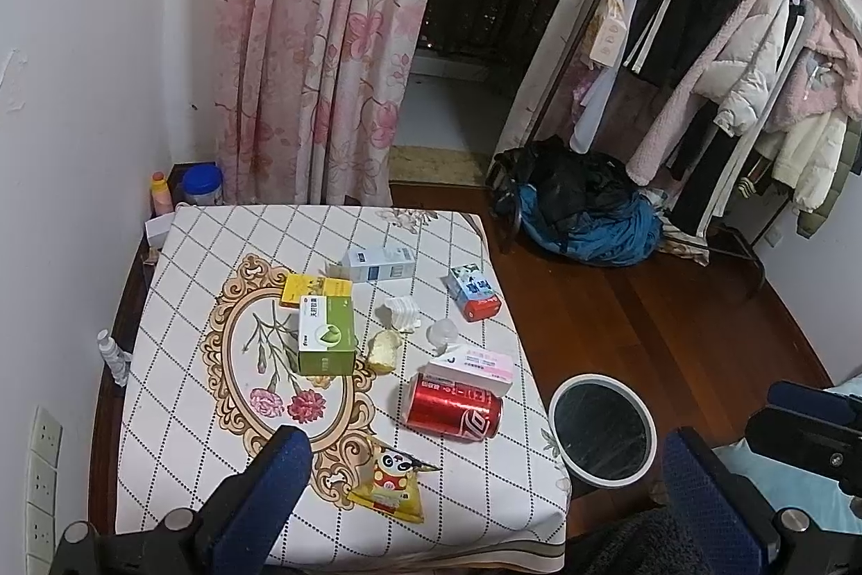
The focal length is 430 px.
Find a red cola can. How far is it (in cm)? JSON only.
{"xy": [455, 406], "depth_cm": 47.1}
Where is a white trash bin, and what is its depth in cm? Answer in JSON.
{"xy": [601, 430], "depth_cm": 92.9}
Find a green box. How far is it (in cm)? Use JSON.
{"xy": [323, 328], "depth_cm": 48.6}
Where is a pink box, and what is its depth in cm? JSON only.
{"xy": [478, 369], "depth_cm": 54.9}
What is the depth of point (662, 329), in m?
1.463
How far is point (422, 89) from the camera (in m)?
2.253
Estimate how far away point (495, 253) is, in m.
1.447
